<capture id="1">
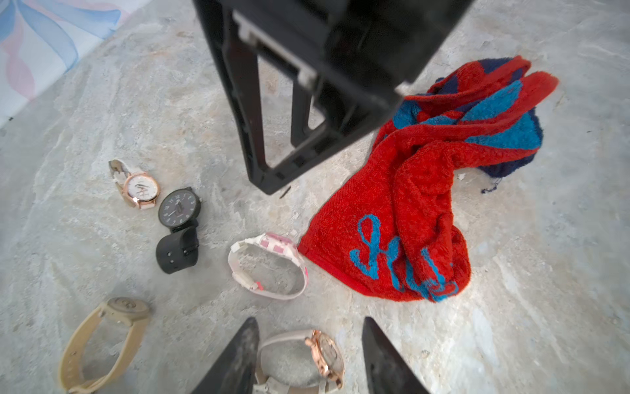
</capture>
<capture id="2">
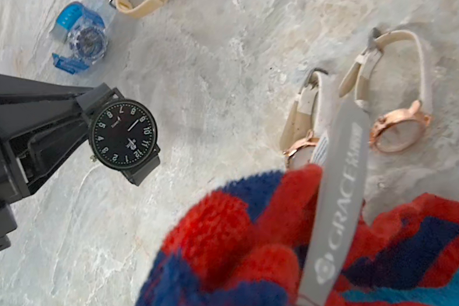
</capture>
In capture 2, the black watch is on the left.
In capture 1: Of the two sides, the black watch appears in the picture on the left.
